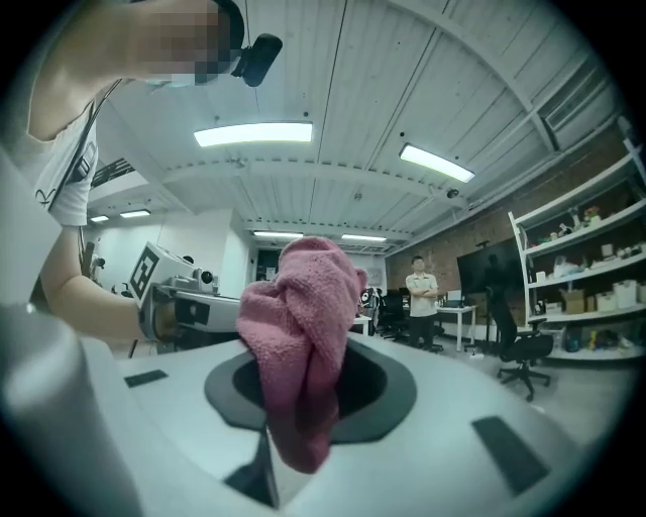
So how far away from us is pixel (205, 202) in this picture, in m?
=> 2.90
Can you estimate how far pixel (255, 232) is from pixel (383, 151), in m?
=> 3.17
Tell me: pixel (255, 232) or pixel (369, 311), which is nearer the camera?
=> pixel (369, 311)
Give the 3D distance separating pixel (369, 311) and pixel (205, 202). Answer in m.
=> 4.12
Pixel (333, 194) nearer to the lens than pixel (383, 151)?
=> no
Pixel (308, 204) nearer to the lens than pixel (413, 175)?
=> no
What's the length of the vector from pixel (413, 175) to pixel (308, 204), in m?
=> 2.11
